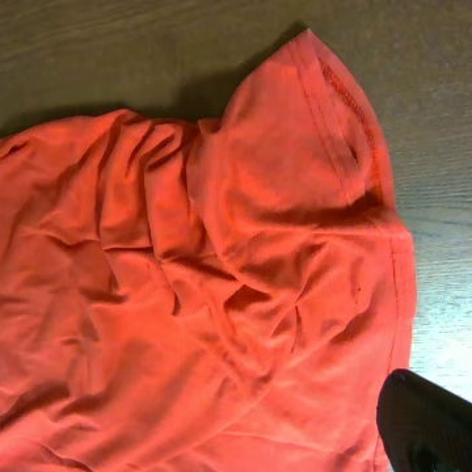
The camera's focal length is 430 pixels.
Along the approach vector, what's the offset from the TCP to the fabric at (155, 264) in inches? That'd be 8.0 inches.
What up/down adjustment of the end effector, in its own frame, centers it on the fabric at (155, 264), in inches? You'd move 3.1 inches down.
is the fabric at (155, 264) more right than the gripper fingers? No
